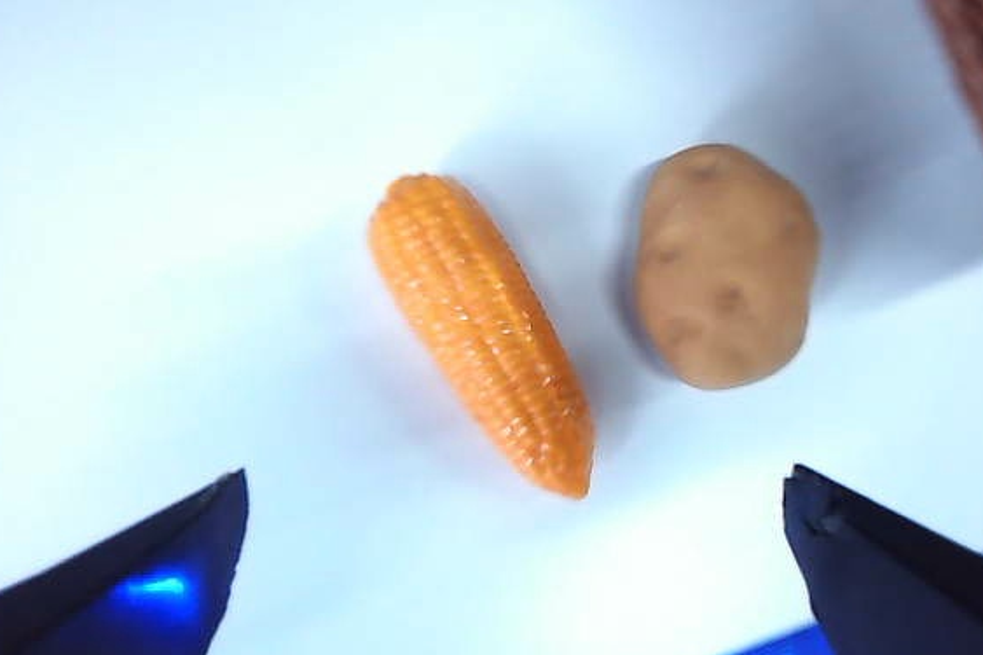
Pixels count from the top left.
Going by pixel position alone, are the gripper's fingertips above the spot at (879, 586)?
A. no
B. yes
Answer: B
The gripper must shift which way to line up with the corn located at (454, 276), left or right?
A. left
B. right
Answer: A
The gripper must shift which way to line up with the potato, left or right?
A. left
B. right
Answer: B
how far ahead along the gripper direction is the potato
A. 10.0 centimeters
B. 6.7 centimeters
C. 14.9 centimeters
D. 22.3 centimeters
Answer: C
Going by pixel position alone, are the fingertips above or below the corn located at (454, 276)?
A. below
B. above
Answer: A
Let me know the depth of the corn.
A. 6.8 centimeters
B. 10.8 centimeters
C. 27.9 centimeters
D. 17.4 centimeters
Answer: C
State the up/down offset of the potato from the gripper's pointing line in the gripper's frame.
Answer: 0.8 centimeters up
